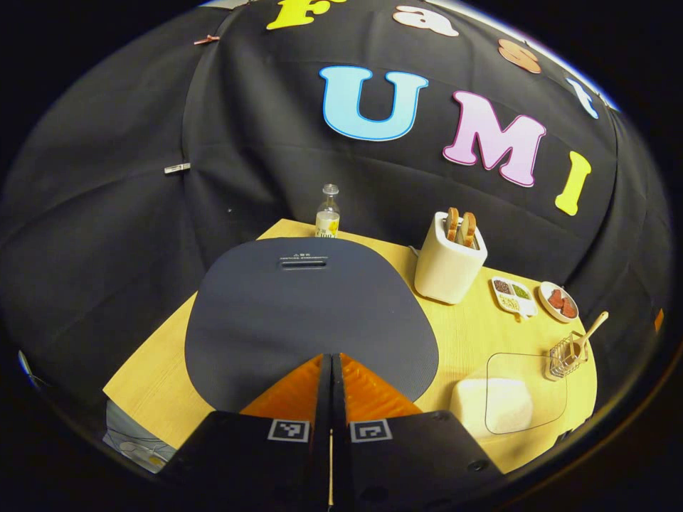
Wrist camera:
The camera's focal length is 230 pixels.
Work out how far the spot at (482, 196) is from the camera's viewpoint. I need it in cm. 60.2 cm
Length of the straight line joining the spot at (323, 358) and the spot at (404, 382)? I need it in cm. 6.6 cm
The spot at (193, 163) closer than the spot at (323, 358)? no
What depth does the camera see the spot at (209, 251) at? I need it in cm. 80.8 cm
